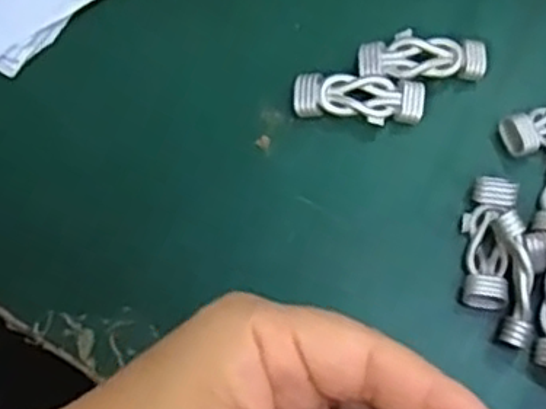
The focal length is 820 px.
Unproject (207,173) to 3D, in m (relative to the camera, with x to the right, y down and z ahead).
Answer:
(-0.023, -0.011, 0.297)

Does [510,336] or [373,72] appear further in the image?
[373,72]

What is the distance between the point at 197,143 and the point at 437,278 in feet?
0.324

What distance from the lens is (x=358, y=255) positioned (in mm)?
288

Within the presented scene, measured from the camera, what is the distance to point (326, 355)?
8.39 inches

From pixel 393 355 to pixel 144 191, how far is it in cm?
12.4

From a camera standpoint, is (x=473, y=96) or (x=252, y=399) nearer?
(x=252, y=399)

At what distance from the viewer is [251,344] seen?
215mm

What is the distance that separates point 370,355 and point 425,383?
16 millimetres

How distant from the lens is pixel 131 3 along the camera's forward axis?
312 mm

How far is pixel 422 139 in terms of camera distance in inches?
11.53

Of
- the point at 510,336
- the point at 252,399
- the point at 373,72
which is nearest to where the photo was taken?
the point at 252,399

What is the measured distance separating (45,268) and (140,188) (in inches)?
1.65

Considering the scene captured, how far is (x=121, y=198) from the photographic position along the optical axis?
300 millimetres

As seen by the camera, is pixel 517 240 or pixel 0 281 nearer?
pixel 517 240

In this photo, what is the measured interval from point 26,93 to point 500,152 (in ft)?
0.570

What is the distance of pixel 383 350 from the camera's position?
0.213 m

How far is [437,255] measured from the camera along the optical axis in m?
0.281

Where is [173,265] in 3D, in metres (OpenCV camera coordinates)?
(-0.034, 0.021, 0.292)

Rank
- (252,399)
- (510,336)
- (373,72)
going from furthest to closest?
1. (373,72)
2. (510,336)
3. (252,399)

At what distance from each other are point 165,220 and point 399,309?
0.088m

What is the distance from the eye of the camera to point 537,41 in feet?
0.978

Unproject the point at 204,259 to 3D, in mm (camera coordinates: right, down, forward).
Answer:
(-23, 19, 292)
